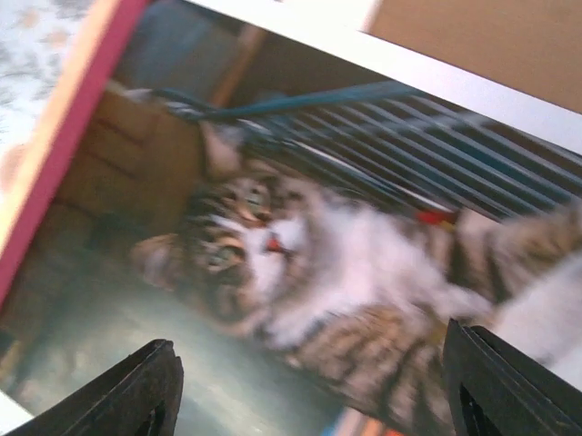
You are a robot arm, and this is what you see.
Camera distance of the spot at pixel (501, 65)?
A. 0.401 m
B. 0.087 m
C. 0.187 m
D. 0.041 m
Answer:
C
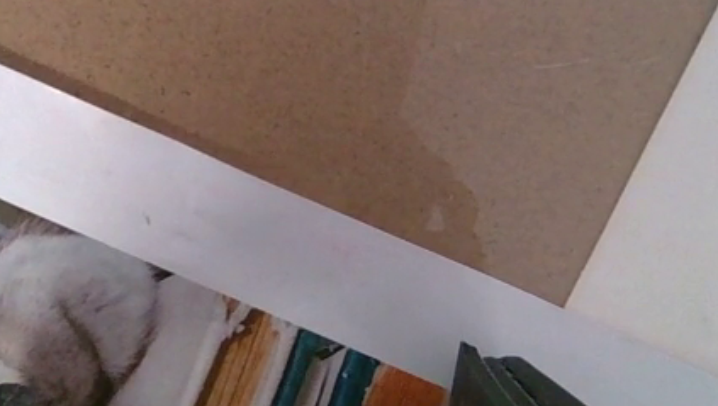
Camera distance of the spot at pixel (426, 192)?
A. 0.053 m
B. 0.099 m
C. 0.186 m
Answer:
B
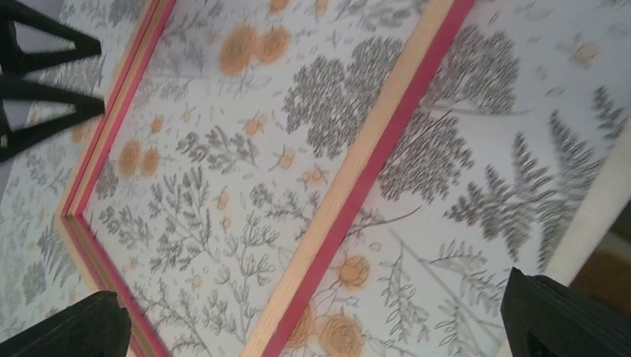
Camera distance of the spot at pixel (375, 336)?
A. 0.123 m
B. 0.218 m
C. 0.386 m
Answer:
B
